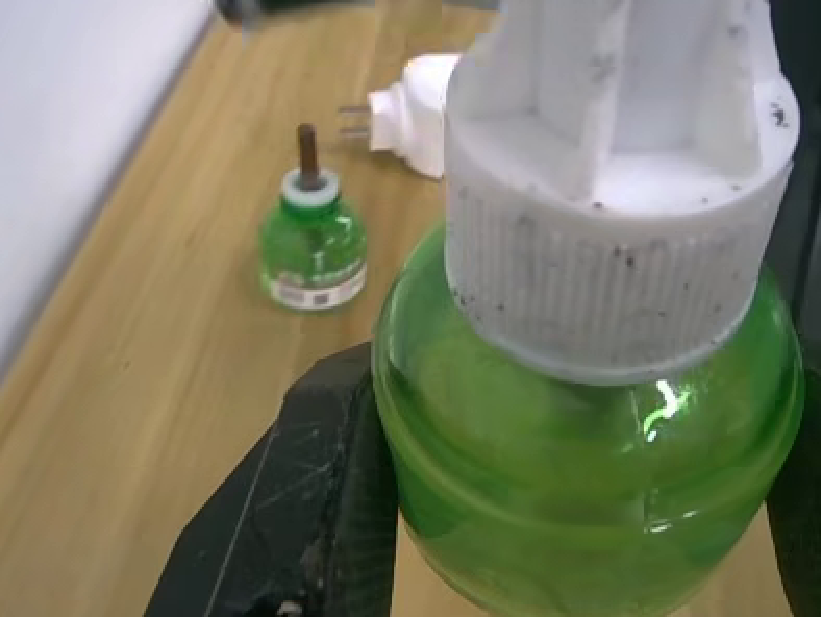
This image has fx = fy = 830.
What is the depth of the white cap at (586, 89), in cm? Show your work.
Actual size ≈ 2.4 cm
Edge pixels: (451, 88), (790, 93)
Size in pixels = √((790 - 451)² + (93 - 88)²) = 339 px
Depth = focal length × actual size / size in pixels = 830 × 2.4 / 339 = 5.9 cm
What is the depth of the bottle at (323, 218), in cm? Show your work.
Actual size ≈ 3.6 cm
Edge pixels: (267, 218), (357, 218)
Size in pixels = 357 - 267 = 90 px
Depth = focal length × actual size / size in pixels = 830 × 3.6 / 90 = 33.2 cm
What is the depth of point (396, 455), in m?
0.075
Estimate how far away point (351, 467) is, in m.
0.067
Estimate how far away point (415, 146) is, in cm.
41.9
